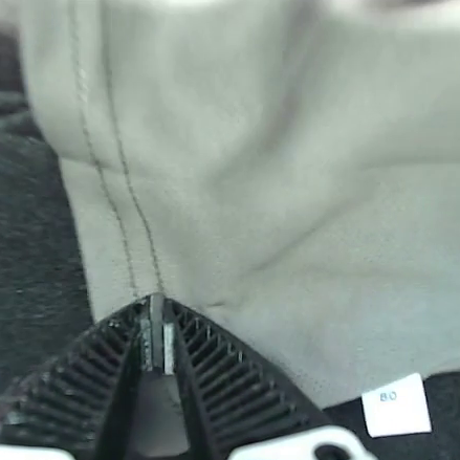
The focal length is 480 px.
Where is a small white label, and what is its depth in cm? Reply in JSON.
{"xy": [391, 402], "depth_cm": 16.3}
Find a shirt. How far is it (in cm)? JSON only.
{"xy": [297, 203], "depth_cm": 14.2}
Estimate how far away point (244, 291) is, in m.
0.15
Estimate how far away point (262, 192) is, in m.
0.14
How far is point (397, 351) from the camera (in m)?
0.15
